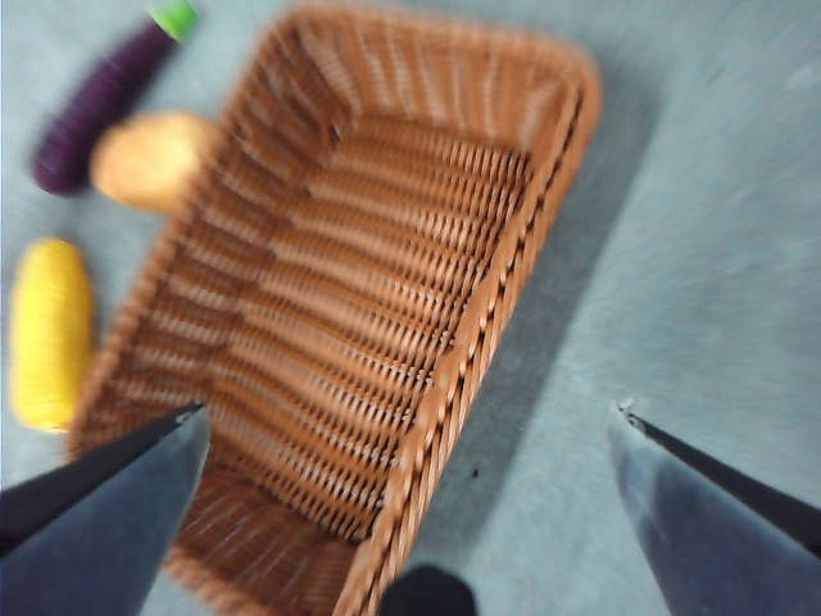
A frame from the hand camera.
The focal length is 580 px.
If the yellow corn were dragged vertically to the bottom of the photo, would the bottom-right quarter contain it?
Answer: no
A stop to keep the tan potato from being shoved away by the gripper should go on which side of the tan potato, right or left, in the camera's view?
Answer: left
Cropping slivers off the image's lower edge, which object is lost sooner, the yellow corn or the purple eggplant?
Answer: the yellow corn
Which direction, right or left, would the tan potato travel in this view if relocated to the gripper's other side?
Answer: right
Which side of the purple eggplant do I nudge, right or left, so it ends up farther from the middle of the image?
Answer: right
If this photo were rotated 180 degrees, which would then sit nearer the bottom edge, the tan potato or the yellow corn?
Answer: the tan potato
